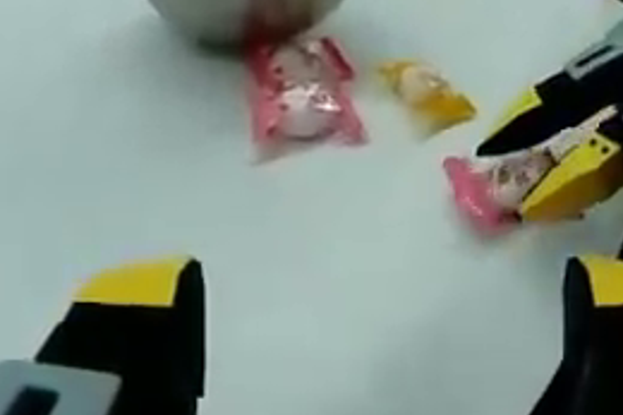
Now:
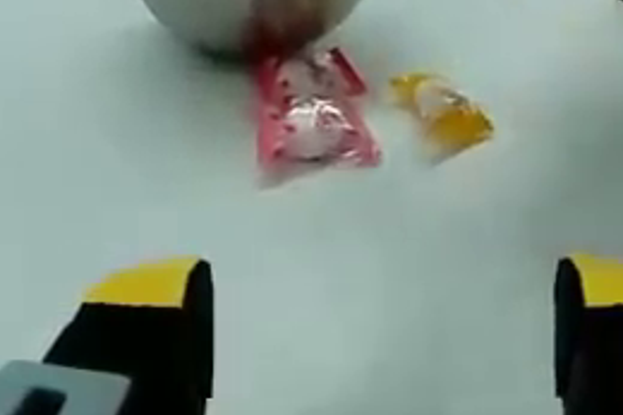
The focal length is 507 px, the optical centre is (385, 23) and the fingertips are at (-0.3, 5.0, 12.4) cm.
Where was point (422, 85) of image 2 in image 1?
[408, 71]
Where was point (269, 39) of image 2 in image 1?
[264, 28]
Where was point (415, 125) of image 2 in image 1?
[401, 108]
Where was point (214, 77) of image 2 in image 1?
[211, 66]
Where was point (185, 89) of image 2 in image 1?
[183, 79]
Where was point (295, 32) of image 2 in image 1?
[289, 21]
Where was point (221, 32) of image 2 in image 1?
[219, 23]
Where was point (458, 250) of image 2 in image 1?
[444, 228]
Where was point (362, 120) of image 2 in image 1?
[351, 103]
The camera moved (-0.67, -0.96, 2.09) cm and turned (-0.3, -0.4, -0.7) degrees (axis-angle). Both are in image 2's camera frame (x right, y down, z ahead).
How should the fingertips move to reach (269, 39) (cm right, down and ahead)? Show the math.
Match in image 1: (264, 28)
Lens distortion: small
Without the rotation = (264, 28) rotated by (0.3, 0.4, 0.7) degrees = (268, 24)
Shift in y = 24 - 39 = -15 px
Pixels from centre = 24 - 23 = 1 px
Depth = (focal length × move down - pixels from centre × move ahead) / shift = (507 × (-0.96) - 1 × 2.09) / (-15) = (-486.72 - 2.09) / (-15) = -488.81 / (-15) = 32.6 cm
Right of the camera = (x - centre x) × depth / focal length = (269 - 385) × 32.6 / 507 = -7.5 cm
Down from the camera = (y - centre y) × depth / focal length = (39 - 23) × 32.6 / 507 = 1.0 cm
Offset = (right, down, depth) - fingertips = (-7.5, 1.0, 32.6) - (-0.3, 5.0, 12.4) = (-7.2, -4.0, 20.2) cm
Between the fingers? no
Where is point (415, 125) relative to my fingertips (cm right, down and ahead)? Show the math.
Match in image 1: (401, 108)
Lens distortion: too large to triangulate
Depth by eye ≈ 32.7 cm
Right of the camera = (x - centre x) × depth / focal length = (415 - 385) × 32.7 / 507 = 1.9 cm
Down from the camera = (y - centre y) × depth / focal length = (125 - 23) × 32.7 / 507 = 6.6 cm
Offset = (right, down, depth) - fingertips = (1.9, 6.6, 32.7) - (-0.3, 5.0, 12.4) = (2.2, 1.6, 20.3) cm
Between the fingers? no
